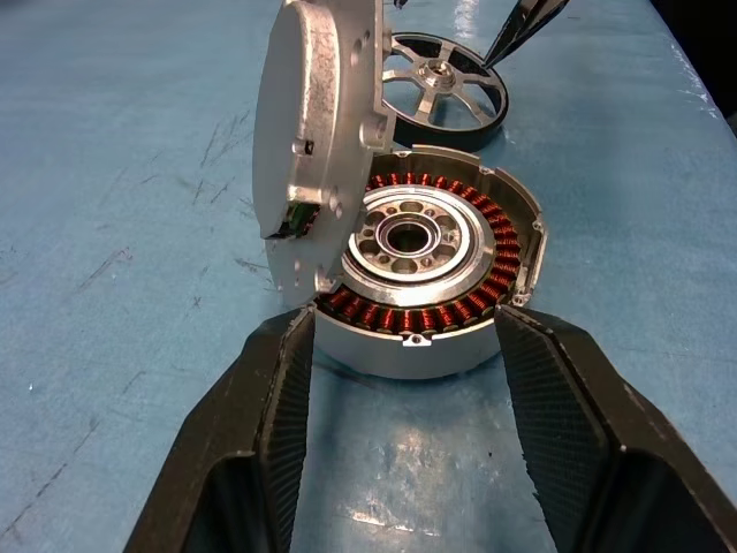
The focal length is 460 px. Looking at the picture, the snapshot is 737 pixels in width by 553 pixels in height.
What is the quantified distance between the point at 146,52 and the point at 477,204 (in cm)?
31.7

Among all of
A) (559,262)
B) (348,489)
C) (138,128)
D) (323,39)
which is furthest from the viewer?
(138,128)

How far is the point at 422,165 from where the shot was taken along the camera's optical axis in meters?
0.183

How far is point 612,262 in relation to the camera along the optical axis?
0.183m

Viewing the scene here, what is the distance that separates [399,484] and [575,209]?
0.479 ft

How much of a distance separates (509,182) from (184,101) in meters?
0.227

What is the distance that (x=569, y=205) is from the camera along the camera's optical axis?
20.7 cm

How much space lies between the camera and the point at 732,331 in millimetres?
159

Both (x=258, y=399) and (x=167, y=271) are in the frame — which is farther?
(x=167, y=271)

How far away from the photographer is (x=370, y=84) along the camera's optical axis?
100 mm

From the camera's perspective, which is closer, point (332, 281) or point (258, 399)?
point (258, 399)

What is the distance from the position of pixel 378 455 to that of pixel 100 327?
0.118 m

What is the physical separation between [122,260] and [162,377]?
0.068m

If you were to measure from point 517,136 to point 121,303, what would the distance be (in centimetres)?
21.1

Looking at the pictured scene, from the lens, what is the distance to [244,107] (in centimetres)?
28.4

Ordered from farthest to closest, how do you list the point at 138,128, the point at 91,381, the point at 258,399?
1. the point at 138,128
2. the point at 91,381
3. the point at 258,399

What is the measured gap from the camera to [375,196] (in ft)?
0.564

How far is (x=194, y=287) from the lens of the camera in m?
0.185

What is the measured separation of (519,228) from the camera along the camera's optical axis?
16.2cm

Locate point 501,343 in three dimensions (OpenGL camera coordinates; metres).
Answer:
(0.036, -0.017, -0.120)

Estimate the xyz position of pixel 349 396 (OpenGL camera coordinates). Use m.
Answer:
(-0.006, -0.039, -0.150)

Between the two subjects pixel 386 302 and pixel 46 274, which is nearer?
pixel 386 302

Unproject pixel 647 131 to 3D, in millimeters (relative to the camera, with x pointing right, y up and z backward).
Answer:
(154, 82, -245)
